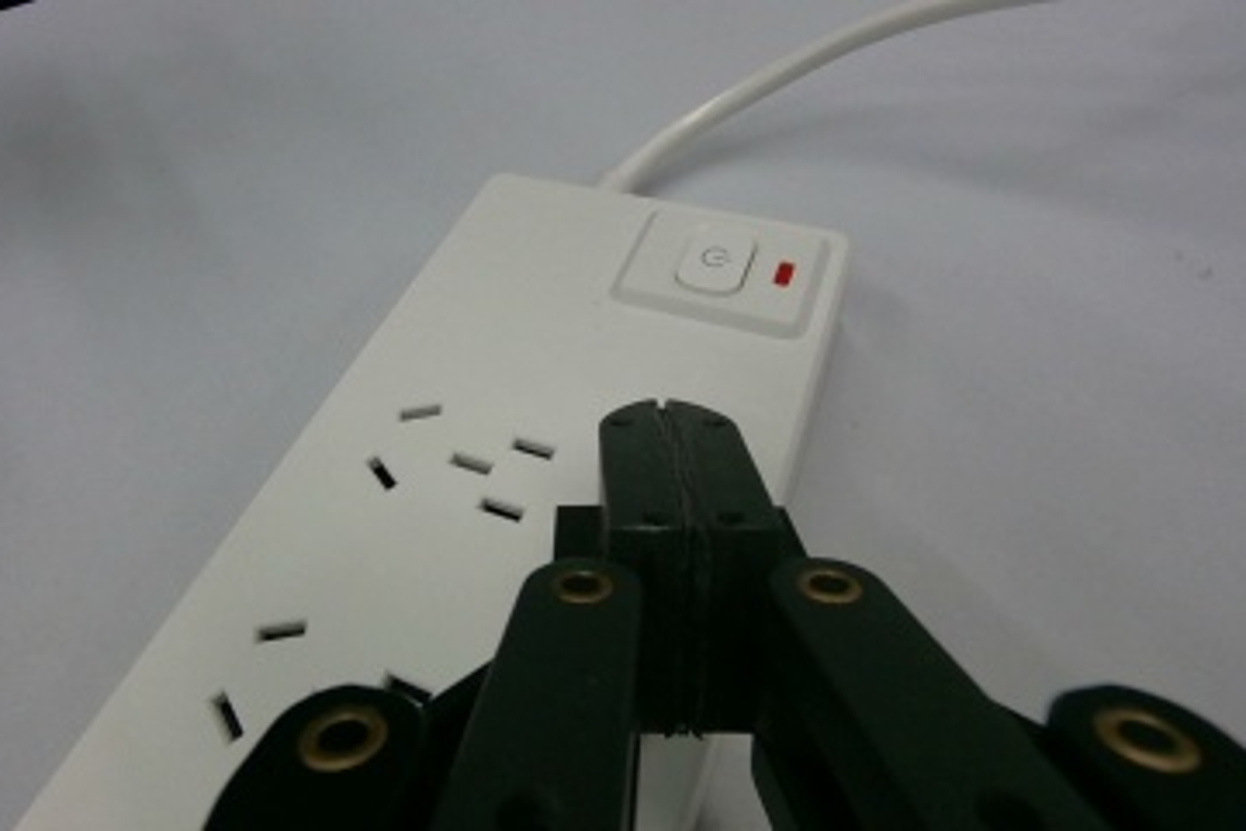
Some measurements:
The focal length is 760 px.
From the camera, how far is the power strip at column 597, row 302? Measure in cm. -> 14.9 centimetres
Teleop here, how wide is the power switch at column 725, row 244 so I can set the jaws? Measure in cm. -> 1.2 centimetres
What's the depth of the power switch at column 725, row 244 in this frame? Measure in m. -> 0.152 metres
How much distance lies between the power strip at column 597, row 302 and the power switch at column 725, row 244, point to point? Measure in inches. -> 1.1 inches
